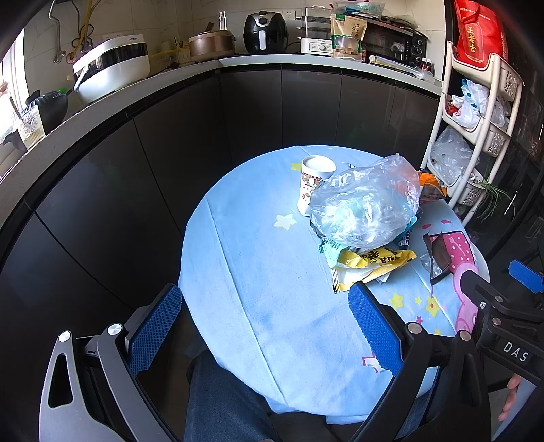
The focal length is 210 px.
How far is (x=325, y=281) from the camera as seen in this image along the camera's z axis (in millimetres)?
265

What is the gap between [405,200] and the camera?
0.200 m

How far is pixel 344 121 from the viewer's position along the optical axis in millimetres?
969

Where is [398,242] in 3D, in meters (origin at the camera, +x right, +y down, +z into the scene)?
(0.212, 0.022, 0.286)

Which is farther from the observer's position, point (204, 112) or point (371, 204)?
point (204, 112)

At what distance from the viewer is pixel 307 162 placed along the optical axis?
12.60 inches

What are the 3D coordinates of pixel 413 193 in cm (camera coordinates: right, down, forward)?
(17.5, -4.2, 20.1)

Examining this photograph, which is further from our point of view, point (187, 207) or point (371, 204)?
point (187, 207)

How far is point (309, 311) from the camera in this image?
23.9cm

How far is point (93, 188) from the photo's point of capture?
0.324m

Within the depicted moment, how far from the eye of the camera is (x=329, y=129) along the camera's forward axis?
1019mm

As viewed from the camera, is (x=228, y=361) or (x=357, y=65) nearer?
(x=228, y=361)

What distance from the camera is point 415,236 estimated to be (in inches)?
11.83

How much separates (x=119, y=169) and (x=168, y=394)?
31.21 inches

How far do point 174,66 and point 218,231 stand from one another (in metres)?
0.742

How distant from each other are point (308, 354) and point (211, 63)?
1108 millimetres

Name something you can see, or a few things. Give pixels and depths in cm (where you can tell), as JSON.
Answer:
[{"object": "yellow wrapper", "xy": [371, 265], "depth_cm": 24.1}, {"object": "paper cup", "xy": [315, 184]}, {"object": "bag", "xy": [366, 204], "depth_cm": 20.3}]

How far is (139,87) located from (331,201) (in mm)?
546
